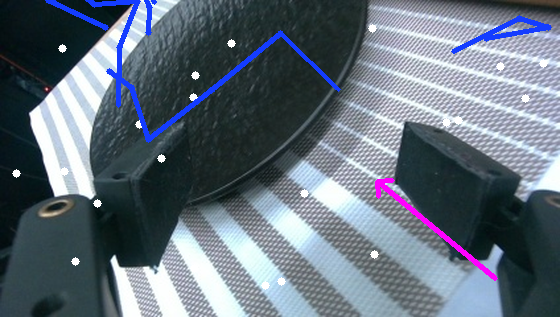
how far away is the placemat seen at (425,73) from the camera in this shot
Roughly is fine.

Approximately 14 centimeters.

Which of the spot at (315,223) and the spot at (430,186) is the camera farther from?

My answer is the spot at (315,223).

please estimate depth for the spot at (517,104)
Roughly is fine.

Looks like 11 centimeters.

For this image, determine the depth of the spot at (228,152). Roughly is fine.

It's about 15 centimeters away.

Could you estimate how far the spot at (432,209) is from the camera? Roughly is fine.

Roughly 9 centimeters.

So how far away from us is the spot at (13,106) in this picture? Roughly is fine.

Looks like 134 centimeters.

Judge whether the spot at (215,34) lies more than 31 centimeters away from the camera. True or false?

false

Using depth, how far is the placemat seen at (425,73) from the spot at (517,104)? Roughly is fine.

Best guess: 4 centimeters.

